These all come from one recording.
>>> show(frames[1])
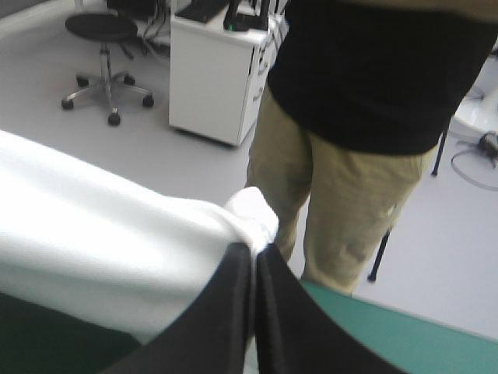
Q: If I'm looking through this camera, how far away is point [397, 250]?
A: The depth is 1.54m.
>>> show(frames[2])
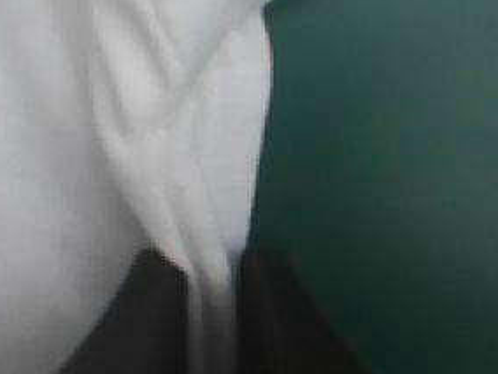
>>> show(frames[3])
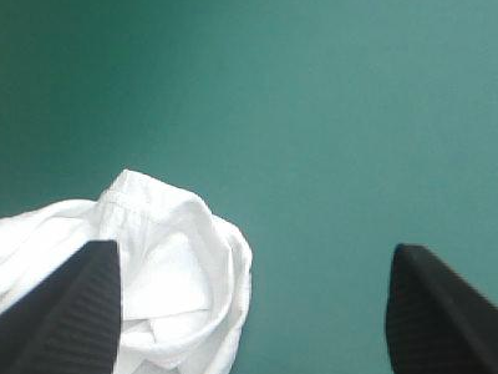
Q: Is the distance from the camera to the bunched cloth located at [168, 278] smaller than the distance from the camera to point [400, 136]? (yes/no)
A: yes
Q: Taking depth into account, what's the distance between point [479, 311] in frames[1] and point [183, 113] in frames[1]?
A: 1.47m or so.
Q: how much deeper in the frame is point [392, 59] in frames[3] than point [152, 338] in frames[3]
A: 0.07m, approximately.
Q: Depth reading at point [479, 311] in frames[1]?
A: Looks like 1.37m.
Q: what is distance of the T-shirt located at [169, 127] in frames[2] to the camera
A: Roughly 0.12m.
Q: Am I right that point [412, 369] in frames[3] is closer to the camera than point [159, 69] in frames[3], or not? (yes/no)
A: yes
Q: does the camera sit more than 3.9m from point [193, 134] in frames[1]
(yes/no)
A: no
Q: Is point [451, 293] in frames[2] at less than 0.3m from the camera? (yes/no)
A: yes
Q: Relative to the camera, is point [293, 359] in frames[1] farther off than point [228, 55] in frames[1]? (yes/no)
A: no
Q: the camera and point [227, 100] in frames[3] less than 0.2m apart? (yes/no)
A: no
